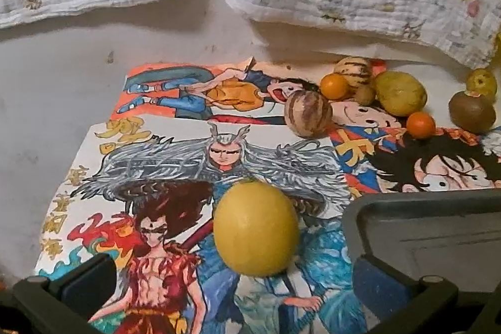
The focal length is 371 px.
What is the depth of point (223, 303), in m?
0.225
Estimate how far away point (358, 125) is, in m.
0.403
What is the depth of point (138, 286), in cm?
23.2
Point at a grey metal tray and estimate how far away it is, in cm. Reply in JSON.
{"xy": [490, 235], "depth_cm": 25.7}
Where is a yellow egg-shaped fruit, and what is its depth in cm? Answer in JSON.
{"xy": [256, 228], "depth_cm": 21.7}
